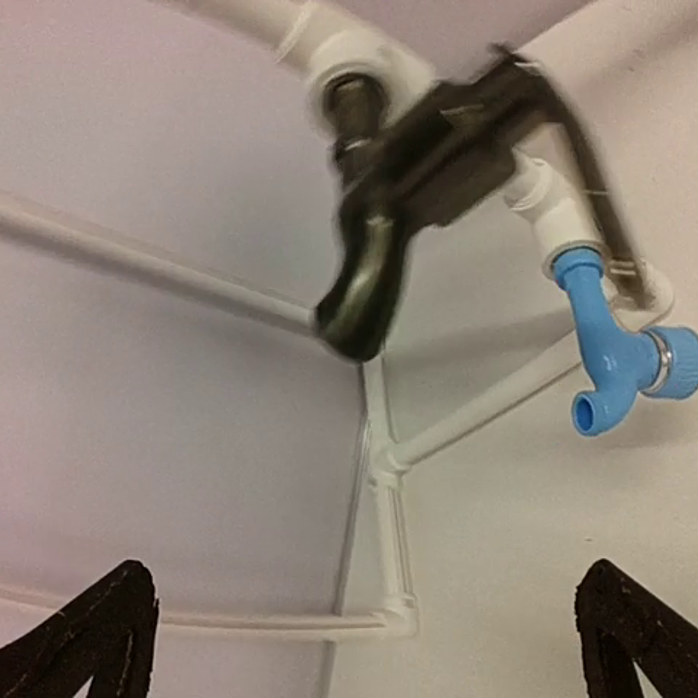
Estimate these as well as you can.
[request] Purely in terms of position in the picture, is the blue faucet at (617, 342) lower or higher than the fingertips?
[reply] The blue faucet at (617, 342) is higher in the picture.
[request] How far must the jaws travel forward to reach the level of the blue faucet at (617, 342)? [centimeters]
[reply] Estimated 12.1 centimeters.
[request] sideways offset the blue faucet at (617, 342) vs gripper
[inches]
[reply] 4.3 inches right.
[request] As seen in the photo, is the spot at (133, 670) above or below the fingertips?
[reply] The spot at (133, 670) appears below the fingertips in the photo.
